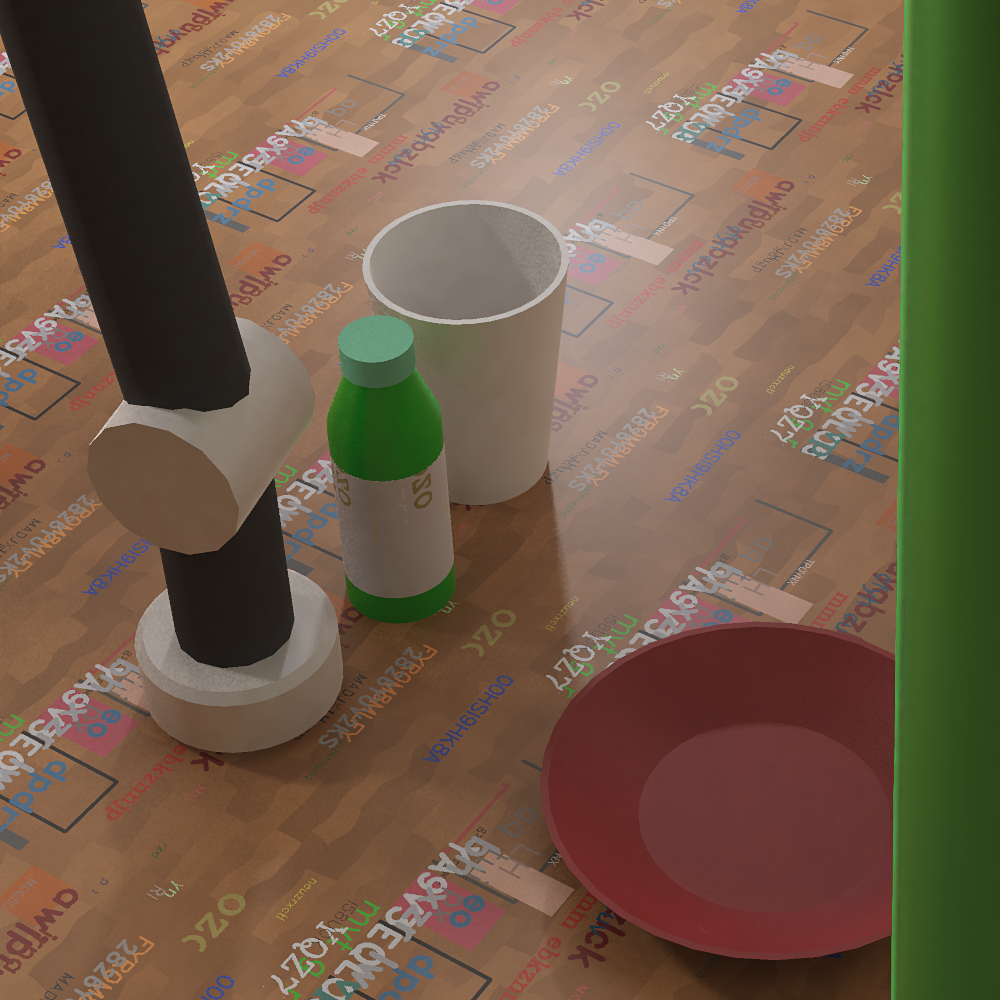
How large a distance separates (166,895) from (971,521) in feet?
1.806

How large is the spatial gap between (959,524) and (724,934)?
0.460 metres

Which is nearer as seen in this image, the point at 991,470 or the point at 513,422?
the point at 991,470

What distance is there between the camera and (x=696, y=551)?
1.122 metres

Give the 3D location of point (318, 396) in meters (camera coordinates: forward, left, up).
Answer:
(1.213, 0.085, 0.048)

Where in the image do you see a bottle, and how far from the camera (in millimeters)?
(389,476), 1042 millimeters

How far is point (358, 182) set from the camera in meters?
1.341

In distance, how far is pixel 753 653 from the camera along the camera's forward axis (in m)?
1.049

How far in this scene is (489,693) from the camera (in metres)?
1.065

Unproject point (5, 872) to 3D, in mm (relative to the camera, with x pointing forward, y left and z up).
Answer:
(1006, 192, -145)

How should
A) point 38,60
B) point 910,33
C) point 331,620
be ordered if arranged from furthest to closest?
point 331,620 → point 38,60 → point 910,33

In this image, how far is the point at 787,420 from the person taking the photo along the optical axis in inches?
46.59

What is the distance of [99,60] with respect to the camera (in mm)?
859

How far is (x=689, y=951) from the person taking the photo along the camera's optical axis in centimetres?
96.1

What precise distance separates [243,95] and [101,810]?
51.2 centimetres

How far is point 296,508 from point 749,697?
0.767 feet

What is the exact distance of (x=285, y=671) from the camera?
103.1 centimetres

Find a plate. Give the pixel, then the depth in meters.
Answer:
(734, 789), 1.014 meters
